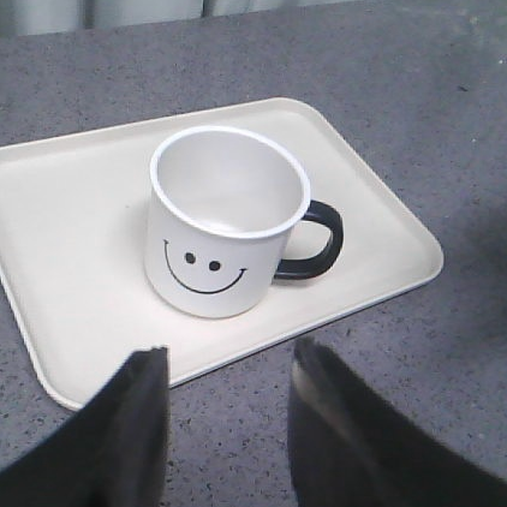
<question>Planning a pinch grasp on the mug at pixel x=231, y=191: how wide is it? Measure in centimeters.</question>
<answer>11.8</answer>
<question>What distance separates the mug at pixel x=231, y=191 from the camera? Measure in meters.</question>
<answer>0.388</answer>
